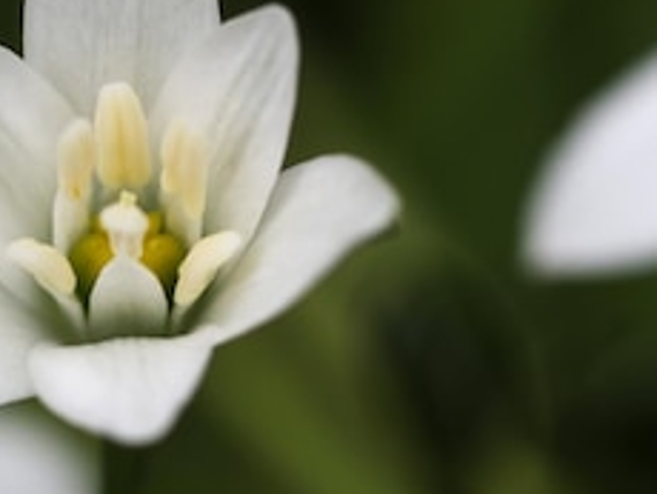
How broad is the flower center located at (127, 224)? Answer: About 0.01 metres.
